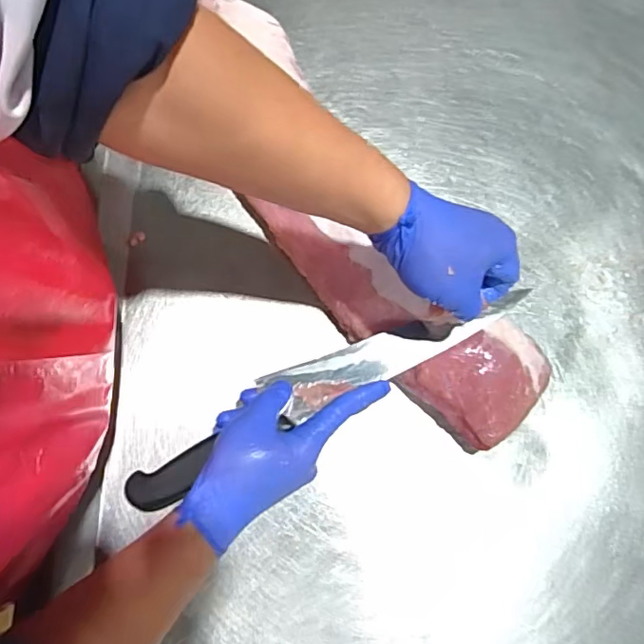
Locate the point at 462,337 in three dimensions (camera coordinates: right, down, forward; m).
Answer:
(0.117, 0.013, 0.454)

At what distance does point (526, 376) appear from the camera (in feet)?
1.485

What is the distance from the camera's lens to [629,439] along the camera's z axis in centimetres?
48.9

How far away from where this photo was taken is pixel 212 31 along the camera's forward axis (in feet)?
0.925

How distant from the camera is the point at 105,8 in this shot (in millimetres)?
244

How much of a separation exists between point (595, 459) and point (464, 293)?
22.9 cm

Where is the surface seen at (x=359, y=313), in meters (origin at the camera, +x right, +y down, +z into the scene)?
(0.033, -0.007, 0.473)

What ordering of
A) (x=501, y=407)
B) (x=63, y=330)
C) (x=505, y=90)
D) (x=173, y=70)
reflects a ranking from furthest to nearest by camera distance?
(x=505, y=90) → (x=501, y=407) → (x=63, y=330) → (x=173, y=70)

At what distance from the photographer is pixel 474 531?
0.465 metres

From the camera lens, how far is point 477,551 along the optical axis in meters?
0.458

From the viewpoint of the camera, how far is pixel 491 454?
0.490 meters

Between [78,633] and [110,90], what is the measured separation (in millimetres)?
312

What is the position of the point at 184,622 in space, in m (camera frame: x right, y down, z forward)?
(-0.112, 0.246, 0.444)

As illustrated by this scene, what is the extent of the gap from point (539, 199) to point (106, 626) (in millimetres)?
518

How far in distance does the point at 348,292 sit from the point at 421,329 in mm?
71

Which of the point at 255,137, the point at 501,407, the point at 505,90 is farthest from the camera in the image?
the point at 505,90

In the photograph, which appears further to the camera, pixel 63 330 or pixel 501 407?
pixel 501 407

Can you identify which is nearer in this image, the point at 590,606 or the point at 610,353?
the point at 590,606

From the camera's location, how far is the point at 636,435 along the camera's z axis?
0.490m

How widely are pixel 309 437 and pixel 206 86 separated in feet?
0.815

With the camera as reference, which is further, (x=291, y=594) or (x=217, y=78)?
(x=291, y=594)

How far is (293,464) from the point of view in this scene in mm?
400

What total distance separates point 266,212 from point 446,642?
39.9 cm
